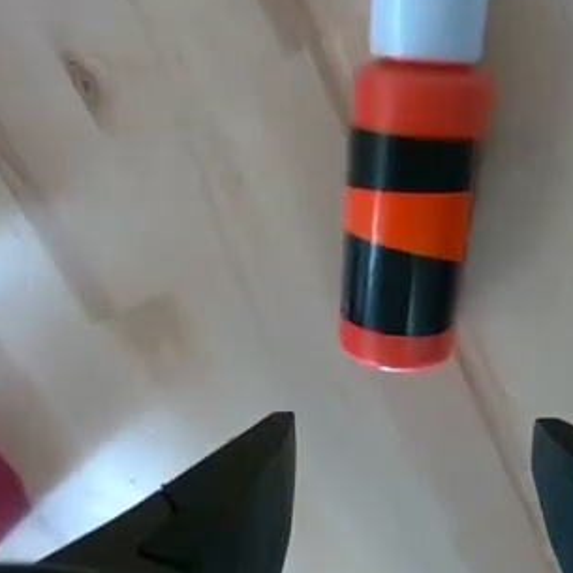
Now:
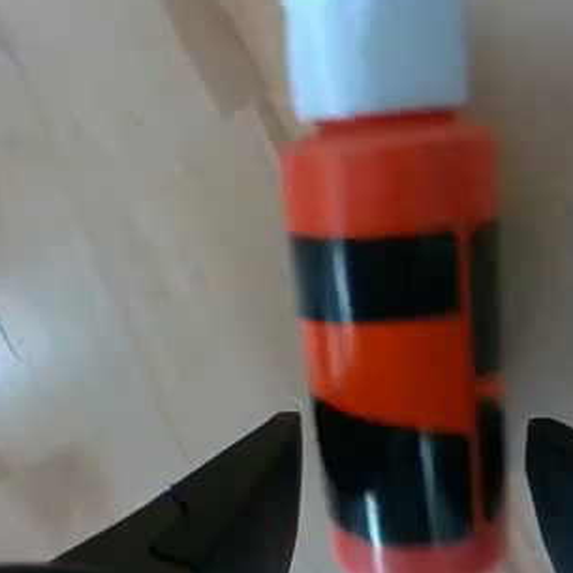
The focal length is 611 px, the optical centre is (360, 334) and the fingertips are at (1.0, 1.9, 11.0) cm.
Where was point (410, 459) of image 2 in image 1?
[403, 282]
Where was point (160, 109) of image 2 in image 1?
[241, 47]
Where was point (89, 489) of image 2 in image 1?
[176, 329]
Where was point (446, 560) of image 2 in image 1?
[414, 348]
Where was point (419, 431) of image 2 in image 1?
[412, 265]
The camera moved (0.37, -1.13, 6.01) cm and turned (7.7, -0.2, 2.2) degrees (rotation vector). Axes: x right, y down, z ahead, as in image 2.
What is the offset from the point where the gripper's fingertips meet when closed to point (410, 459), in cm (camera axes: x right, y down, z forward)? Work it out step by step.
Match in image 1: (403, 282)
Lens distortion: small
Corrected for the turn = (403, 282) rotated by (-7.7, 0.2, -2.2) degrees = (405, 363)
Shift in y = 363 − 459 = -96 px
Pixels from centre = 363 − 334 = 29 px
Depth = (focal length × move down − pixels from centre × move ahead) / shift = (611 × (-1.13) − 29 × 6.01) / (-96) = (-690.43 − 174.29) / (-96) = -864.72 / (-96) = 9.0 cm
Right of the camera = (x − centre x) × depth / focal length = (410 − 360) × 9.0 / 611 = 0.7 cm
Down from the camera = (y − centre y) × depth / focal length = (459 − 334) × 9.0 / 611 = 1.8 cm
Offset = (right, down, depth) − fingertips = (0.7, 1.8, 9.0) − (1.0, 1.9, 11.0) = (-0.3, -0.1, -2.0) cm
Between the fingers? yes
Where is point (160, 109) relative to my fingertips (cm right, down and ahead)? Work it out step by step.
Match in image 1: (241, 47)
Lens distortion: small
Corrected for the turn = (241, 47) rotated by (-7.7, 0.2, -2.2) degrees = (240, 146)
Shift in x = 240 − 160 = 80 px
Pixels from centre = 240 − 360 = -120 px
Depth = (focal length × move right − pixels from centre × move ahead) / shift = (611 × 0.37 − (-120) × 6.01) / 80 = (226.07 − (-721.2)) / 80 = 947.27 / 80 = 11.8 cm
Right of the camera = (x − centre x) × depth / focal length = (160 − 360) × 11.8 / 611 = -3.9 cm
Down from the camera = (y − centre y) × depth / focal length = (109 − 334) × 11.8 / 611 = -4.3 cm
Offset = (right, down, depth) − fingertips = (-3.9, -4.3, 11.8) − (1.0, 1.9, 11.0) = (-4.9, -6.2, 0.8) cm
Between the fingers? no
